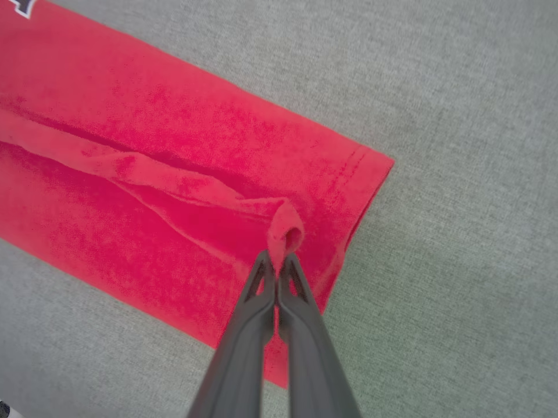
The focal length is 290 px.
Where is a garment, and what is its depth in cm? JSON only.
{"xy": [145, 175], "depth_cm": 14.0}
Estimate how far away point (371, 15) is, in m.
0.157
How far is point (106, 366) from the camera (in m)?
0.154
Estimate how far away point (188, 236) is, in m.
0.141
